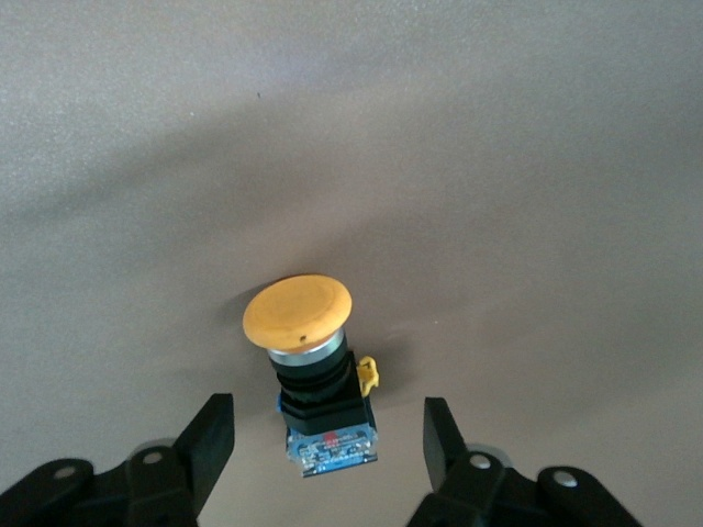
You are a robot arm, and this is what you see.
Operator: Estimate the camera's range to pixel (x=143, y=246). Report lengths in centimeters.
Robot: 15.3 cm.
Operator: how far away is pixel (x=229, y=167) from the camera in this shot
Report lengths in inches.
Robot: 5.7 in.
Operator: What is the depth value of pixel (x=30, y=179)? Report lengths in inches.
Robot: 5.4 in.
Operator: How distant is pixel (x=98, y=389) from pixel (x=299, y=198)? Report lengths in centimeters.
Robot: 11.9 cm.
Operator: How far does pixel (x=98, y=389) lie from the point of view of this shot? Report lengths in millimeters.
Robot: 177 mm.
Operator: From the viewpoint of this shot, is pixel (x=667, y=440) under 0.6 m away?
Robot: Yes.
